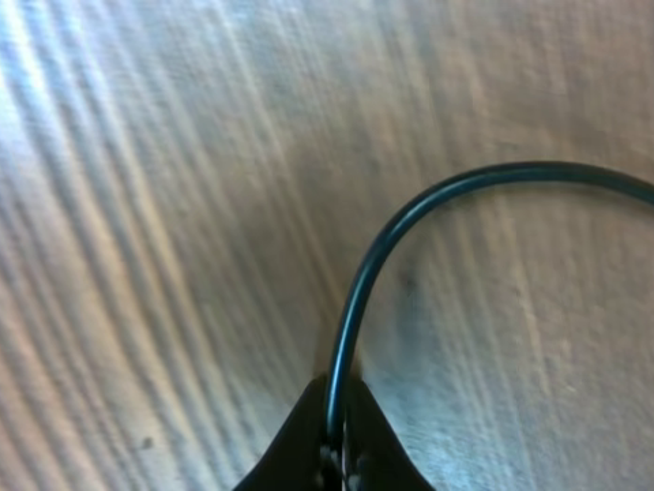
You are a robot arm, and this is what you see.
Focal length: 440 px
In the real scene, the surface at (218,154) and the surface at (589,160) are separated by 7 cm, point to point.
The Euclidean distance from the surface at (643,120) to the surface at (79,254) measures 11 cm.
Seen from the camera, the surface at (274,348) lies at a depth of 9 cm.
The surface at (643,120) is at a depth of 8 cm.
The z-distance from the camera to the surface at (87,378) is 10 cm.
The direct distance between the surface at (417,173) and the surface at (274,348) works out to 5 cm.
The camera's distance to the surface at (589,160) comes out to 8 cm.
